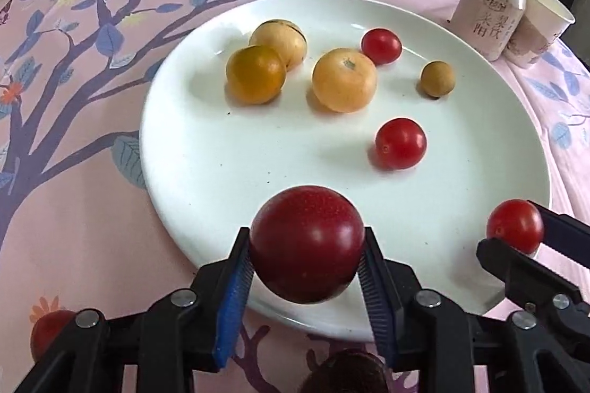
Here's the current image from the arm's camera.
Of the red cherry tomato at 515,225 and the white plate at 257,168, the lower depth value goes to the red cherry tomato.
The dark red fruit at 307,240 is approximately 0.036 m in width.
As the crow flies, the white plate at 257,168 to the red cherry tomato at 515,225 is 0.135 m.
